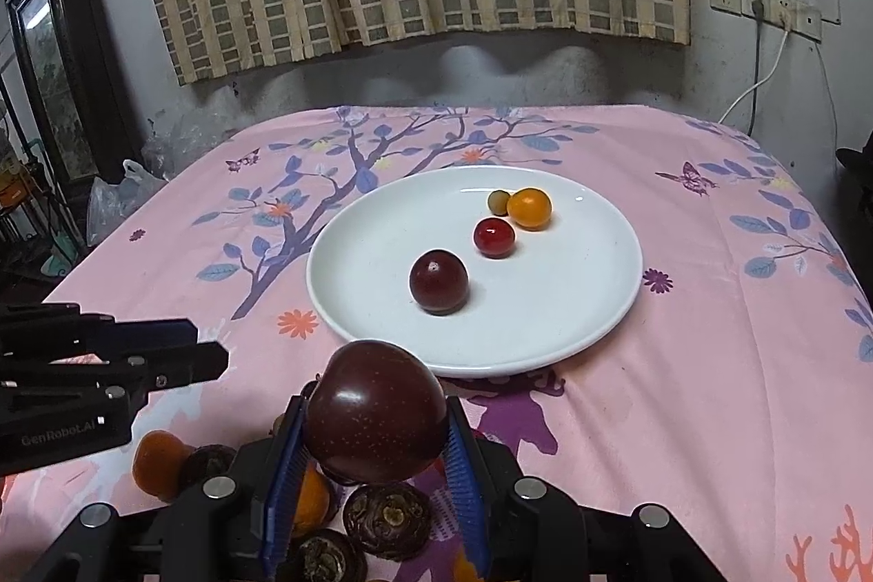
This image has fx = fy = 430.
**Set the gripper width for the large dark plum at (376,411): how wide is it, in mm? Format: JSON**
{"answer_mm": 38}

**Give the depth of the dark cabinet at (57,38) relative to the camera. (Unit: mm) Format: JSON**
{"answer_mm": 988}

**Quick check: how far is the dark cabinet at (57,38) from the plate at (581,314), in mm? Format: JSON**
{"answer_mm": 1772}

